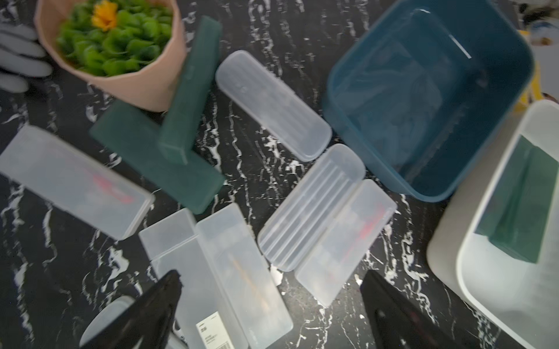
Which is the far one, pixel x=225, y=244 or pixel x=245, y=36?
Pixel x=245, y=36

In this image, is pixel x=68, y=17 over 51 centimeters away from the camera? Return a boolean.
False

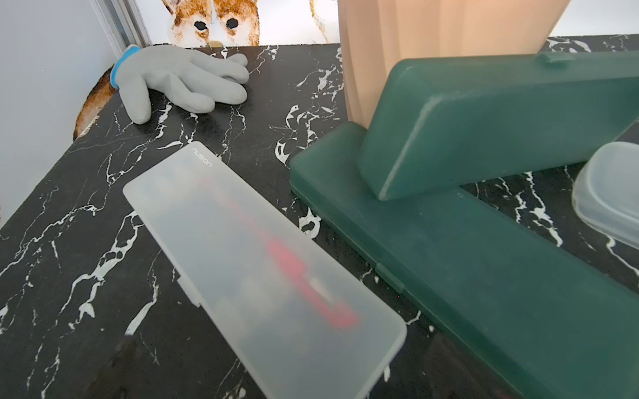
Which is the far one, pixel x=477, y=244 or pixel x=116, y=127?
Pixel x=116, y=127

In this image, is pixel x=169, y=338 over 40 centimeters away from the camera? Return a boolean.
False

